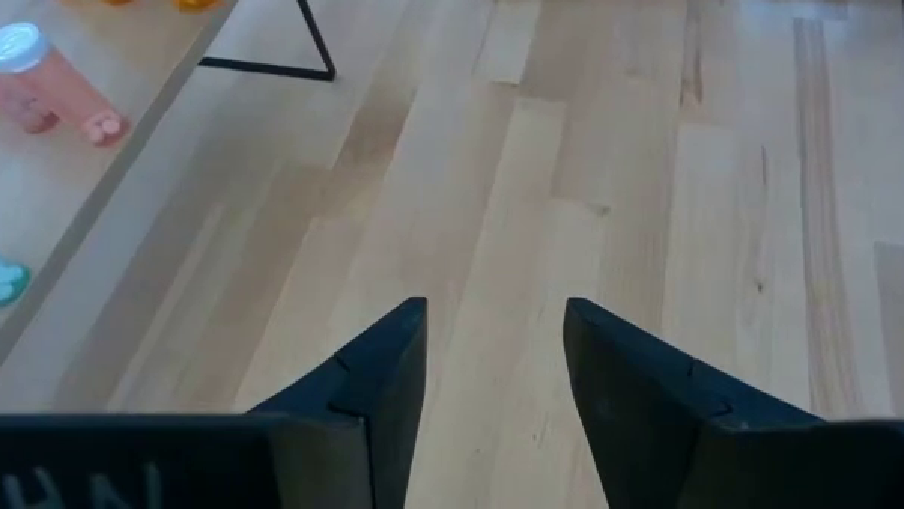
What left-right shift would put the TCP in line with the white cap seen at [14, 48]? In centimetres, please. Reply in plain English. Answer: 20.8 centimeters to the left to line up with the white cap seen at [14, 48].
How far away along the pointing direction is the white cap seen at [14, 48] from the gripper fingertips? In centimetres, please. Tell me briefly. Answer: Looks like 13.6 centimeters.
